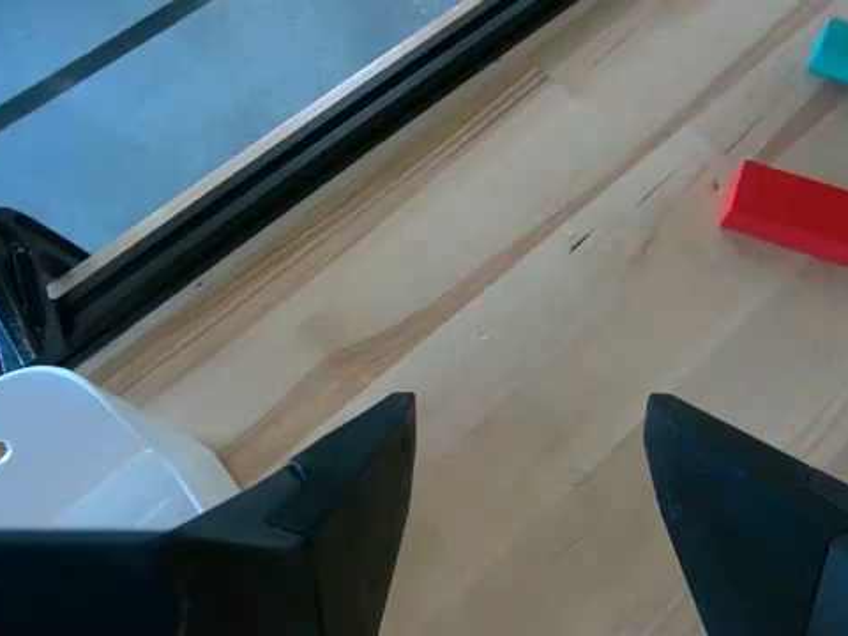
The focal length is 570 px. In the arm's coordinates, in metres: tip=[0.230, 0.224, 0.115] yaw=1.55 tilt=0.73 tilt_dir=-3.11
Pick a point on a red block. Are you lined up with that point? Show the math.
Red block: pixel (785, 209)
Spot straight below the gripper: (530, 491)
Offset right in the picture ~ 0.118 m
Offset up in the picture ~ 0.118 m
Picture right, in the arm's axes = (cos(yaw), sin(yaw)) = (cos(1.55), sin(1.55)) = (0.021, 1.000)
Picture up, in the arm's axes = (-sin(yaw), cos(yaw)) = (-1.000, 0.021)
Move = offset right * picture right + offset up * picture up = 0.118 * (0.021, 1.000) + 0.118 * (-1.000, 0.021) = (-0.116, 0.120) m
Target = tip + move = (0.230, 0.224) + (-0.116, 0.120) = (0.114, 0.344) m
Length of the move = sqrt((-0.116)**2 + 0.120**2) = 0.167 m
Lined up (within 0.02 m)? 0.167 >= 0.02, so no
